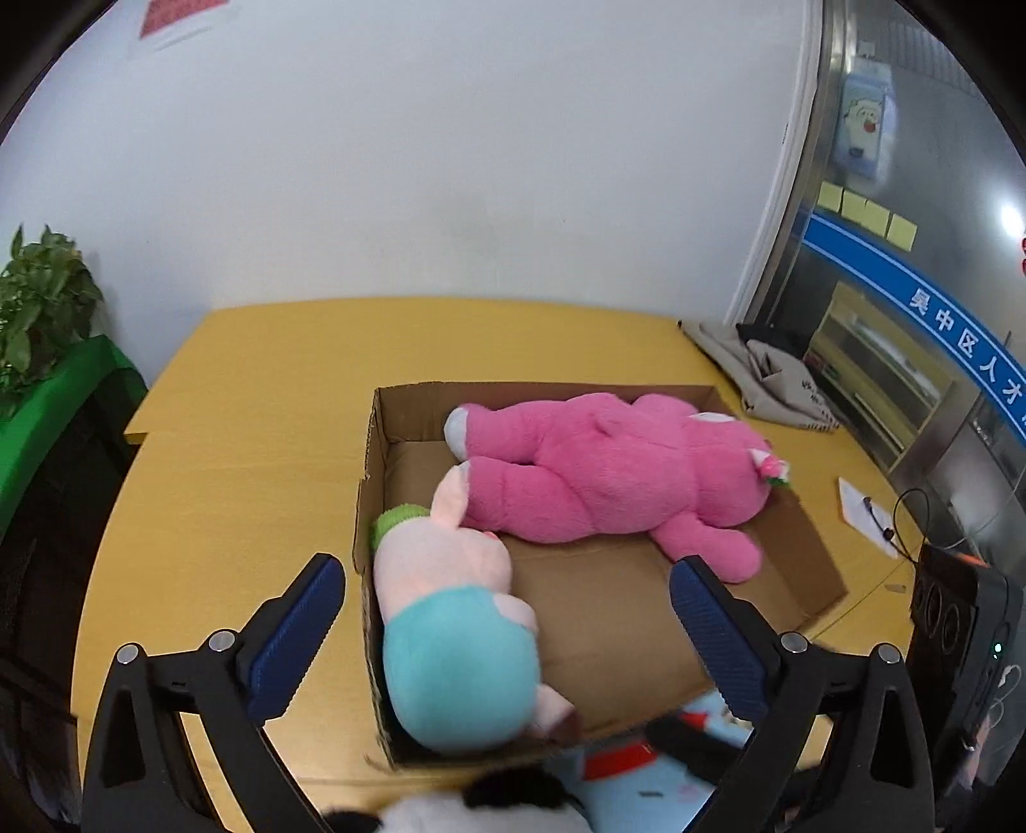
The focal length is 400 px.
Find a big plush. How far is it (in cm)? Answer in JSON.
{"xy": [610, 475], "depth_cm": 33.9}
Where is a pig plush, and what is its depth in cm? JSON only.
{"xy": [449, 616], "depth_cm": 22.0}
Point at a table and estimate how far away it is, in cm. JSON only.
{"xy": [257, 398], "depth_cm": 48.4}
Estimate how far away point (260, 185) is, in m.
0.500
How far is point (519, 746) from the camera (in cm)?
19.1
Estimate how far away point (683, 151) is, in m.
0.617
